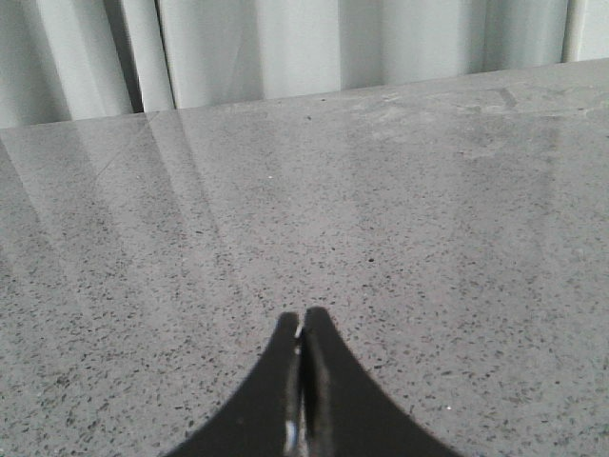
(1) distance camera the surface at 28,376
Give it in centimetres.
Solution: It's about 22.3 cm away.
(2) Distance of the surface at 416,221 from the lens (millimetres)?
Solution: Approximately 309 mm.
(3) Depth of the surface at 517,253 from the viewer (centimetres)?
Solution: Its depth is about 26.4 cm.
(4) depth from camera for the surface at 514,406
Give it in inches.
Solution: I'd say 7.1 in.
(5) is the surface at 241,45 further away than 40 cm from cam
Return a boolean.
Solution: True
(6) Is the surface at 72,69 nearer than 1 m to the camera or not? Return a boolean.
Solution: True
